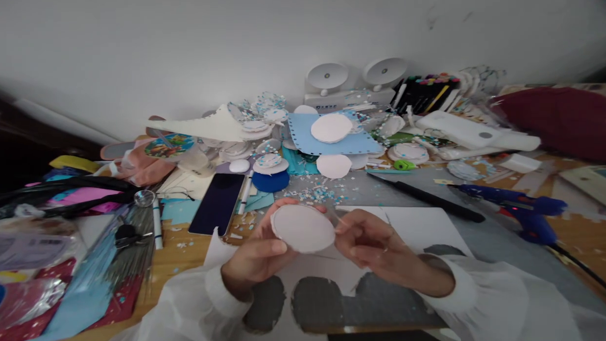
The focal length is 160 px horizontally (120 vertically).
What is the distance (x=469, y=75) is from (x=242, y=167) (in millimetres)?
592

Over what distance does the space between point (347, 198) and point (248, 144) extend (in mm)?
282

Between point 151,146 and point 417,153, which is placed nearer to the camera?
point 151,146

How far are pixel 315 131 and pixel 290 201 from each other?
0.217m

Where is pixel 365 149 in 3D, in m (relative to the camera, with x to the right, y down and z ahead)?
(0.130, -0.060, 0.340)

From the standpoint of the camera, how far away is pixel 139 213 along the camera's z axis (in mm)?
299

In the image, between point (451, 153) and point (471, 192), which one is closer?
point (471, 192)

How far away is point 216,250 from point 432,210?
38.9cm

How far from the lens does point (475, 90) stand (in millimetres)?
401

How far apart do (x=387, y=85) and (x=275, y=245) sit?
0.556 meters

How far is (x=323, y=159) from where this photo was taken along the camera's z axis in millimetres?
337

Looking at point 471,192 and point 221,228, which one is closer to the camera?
point 221,228

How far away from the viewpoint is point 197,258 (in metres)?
0.254

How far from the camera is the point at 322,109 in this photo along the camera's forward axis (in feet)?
1.463

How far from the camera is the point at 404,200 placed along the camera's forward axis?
329mm

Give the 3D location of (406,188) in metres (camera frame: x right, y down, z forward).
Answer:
(0.210, 0.048, 0.345)

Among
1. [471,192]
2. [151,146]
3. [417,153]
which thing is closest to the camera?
[151,146]

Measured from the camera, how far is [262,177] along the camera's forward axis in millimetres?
344

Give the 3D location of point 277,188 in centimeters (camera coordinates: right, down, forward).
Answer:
(-5.7, 5.2, 33.8)

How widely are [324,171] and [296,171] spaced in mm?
65

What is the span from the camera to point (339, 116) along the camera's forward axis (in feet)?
1.079

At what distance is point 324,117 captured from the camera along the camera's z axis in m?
0.335

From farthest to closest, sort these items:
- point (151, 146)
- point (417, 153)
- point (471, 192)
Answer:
1. point (417, 153)
2. point (471, 192)
3. point (151, 146)
